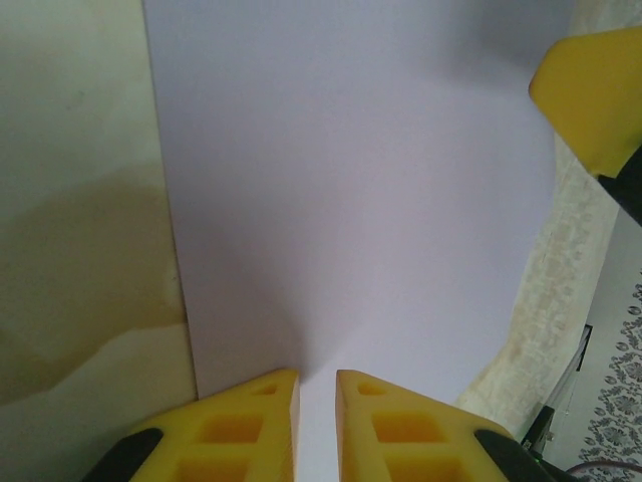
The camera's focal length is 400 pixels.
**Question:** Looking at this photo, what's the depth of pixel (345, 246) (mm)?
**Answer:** 97 mm.

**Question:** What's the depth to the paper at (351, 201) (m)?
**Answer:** 0.094 m.

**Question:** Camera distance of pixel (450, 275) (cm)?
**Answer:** 15.0 cm.

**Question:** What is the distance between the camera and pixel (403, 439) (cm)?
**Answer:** 7.3 cm.

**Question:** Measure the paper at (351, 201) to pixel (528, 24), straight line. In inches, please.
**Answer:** 4.3 in.

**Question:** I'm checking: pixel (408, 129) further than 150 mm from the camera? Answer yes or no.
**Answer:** No.

